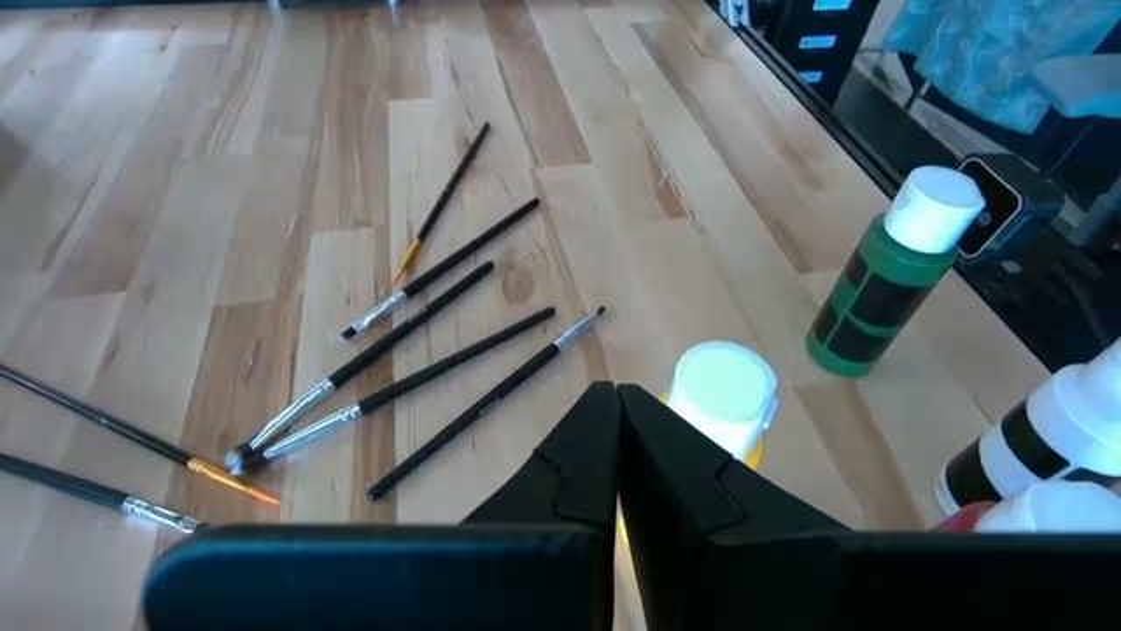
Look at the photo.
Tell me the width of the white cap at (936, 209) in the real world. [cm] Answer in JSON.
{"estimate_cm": 2.7}
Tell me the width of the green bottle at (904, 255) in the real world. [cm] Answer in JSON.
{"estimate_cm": 3.3}
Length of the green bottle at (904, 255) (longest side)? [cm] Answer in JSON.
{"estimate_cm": 10.0}
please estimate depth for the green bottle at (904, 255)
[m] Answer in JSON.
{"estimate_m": 0.217}
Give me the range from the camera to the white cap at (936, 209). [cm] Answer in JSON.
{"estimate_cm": 20.3}
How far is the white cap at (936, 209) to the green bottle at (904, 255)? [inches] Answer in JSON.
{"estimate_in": 0.8}
